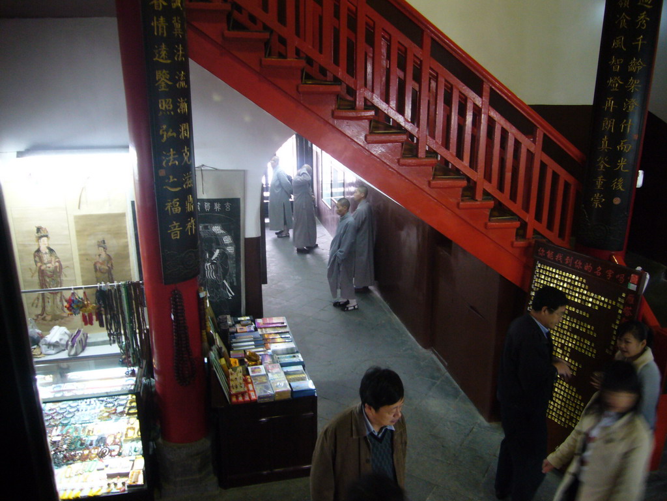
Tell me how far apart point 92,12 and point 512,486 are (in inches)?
211

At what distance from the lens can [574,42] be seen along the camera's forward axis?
5.34 metres

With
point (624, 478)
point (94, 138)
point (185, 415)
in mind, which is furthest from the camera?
point (94, 138)

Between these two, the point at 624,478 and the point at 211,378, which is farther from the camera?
the point at 211,378

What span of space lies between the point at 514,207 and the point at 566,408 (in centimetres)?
171

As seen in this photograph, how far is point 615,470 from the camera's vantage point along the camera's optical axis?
2.69m

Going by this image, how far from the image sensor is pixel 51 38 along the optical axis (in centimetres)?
461

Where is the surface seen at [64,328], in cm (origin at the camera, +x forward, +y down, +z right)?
(458, 70, -243)

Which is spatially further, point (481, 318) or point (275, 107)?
point (481, 318)

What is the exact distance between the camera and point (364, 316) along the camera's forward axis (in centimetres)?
782

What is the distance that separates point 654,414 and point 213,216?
433 centimetres

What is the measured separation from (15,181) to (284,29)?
9.39 feet

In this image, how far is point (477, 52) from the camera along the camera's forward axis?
5375 millimetres

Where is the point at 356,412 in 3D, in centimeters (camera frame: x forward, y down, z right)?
(258, 82, 12)

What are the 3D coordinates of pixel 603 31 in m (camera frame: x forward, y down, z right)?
(3.88, -1.67, 2.07)

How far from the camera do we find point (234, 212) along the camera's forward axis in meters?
5.59

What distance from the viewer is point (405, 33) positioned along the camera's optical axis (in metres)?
5.52

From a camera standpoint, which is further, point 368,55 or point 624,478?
point 368,55

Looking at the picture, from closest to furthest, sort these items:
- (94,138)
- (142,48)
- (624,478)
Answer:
(624,478), (142,48), (94,138)

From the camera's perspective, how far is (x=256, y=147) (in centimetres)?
550

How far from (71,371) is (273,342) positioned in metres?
1.84

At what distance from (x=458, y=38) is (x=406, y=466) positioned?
168 inches

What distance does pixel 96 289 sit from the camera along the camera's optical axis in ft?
13.9
